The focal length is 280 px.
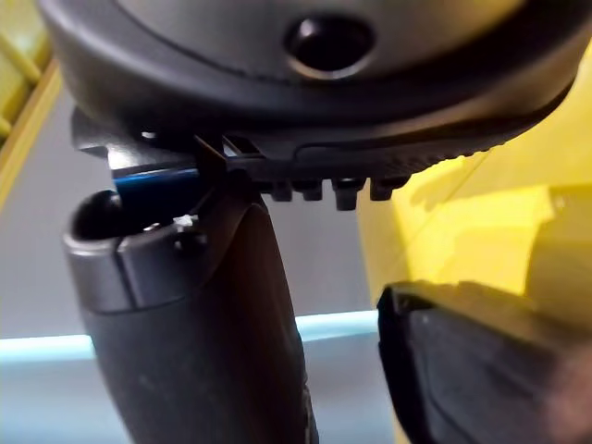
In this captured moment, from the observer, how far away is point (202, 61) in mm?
49

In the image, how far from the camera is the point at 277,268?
7.7 cm

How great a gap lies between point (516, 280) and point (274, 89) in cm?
13.7

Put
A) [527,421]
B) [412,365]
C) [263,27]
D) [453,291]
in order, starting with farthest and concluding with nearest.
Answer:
[453,291], [412,365], [527,421], [263,27]

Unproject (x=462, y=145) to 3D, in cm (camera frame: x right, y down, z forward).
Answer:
(4.1, -2.1, 7.2)

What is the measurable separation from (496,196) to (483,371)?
3.63 inches

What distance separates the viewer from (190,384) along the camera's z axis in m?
0.056

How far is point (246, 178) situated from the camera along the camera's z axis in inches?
2.70

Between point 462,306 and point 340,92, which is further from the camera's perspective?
point 462,306

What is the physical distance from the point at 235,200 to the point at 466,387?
0.079 m

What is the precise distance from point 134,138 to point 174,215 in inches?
0.79

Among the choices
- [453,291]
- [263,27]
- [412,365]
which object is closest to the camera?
[263,27]

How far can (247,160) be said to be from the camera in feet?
0.247

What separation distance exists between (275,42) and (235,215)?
0.033m

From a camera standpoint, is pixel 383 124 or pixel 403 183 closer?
pixel 383 124

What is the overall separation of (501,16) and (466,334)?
0.074 metres

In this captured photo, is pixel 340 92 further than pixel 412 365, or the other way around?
pixel 412 365

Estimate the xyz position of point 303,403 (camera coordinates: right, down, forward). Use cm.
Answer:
(0.1, 5.5, 8.7)

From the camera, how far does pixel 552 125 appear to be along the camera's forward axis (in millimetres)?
105

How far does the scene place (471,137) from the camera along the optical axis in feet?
0.228

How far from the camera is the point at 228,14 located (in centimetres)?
4.5

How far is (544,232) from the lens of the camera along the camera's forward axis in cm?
11.3

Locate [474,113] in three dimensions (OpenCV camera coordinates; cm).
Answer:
(3.8, -2.5, 6.1)
